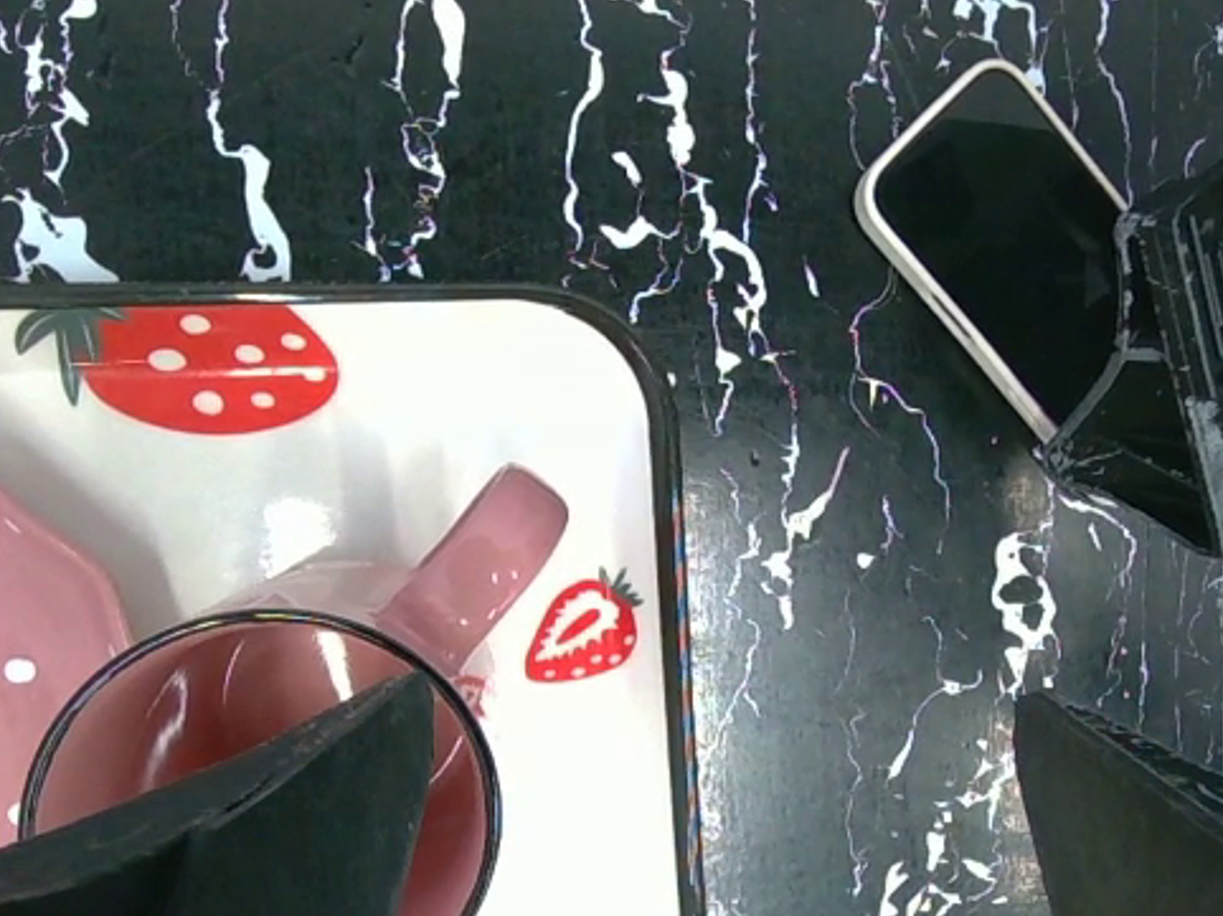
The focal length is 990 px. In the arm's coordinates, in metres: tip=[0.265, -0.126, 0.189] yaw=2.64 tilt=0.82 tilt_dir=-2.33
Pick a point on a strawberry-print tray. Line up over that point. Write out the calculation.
Strawberry-print tray: pixel (262, 430)
Where the gripper would land: (593, 593)
Offset right in the image ≈ -0.097 m
Offset up in the image ≈ 0.050 m
Image right, in the arm's axes = (cos(yaw), sin(yaw)) = (cos(2.64), sin(2.64)) = (-0.877, 0.481)
Image up, in the arm's axes = (-sin(yaw), cos(yaw)) = (-0.481, -0.877)
Move = offset right × image right + offset up × image up = -0.097 × (-0.877, 0.481) + 0.050 × (-0.481, -0.877) = (0.061, -0.091) m
New position = tip + move = (0.265, -0.126) + (0.061, -0.091) = (0.326, -0.217) m
Distance to move = √(0.061² + (-0.091)²) = 0.110 m
Already lined up (within 0.02 m)? 0.110 ≥ 0.02, so no
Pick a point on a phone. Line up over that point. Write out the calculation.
Phone: pixel (983, 201)
Where the gripper would land: (593, 593)
Offset right in the image ≈ 0.128 m
Offset up in the image ≈ 0.131 m
Image right, in the arm's axes = (cos(yaw), sin(yaw)) = (cos(2.64), sin(2.64)) = (-0.877, 0.481)
Image up, in the arm's axes = (-sin(yaw), cos(yaw)) = (-0.481, -0.877)
Move = offset right × image right + offset up × image up = 0.128 × (-0.877, 0.481) + 0.131 × (-0.481, -0.877) = (-0.175, -0.053) m
New position = tip + move = (0.265, -0.126) + (-0.175, -0.053) = (0.090, -0.179) m
Distance to move = √((-0.175)² + (-0.053)²) = 0.183 m
Already lined up (within 0.02 m)? 0.183 ≥ 0.02, so no
